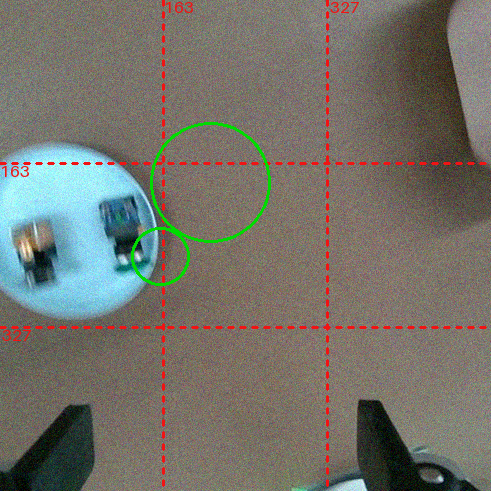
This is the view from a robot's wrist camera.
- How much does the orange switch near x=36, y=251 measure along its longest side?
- about 6 cm
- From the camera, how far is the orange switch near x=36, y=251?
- about 46 cm
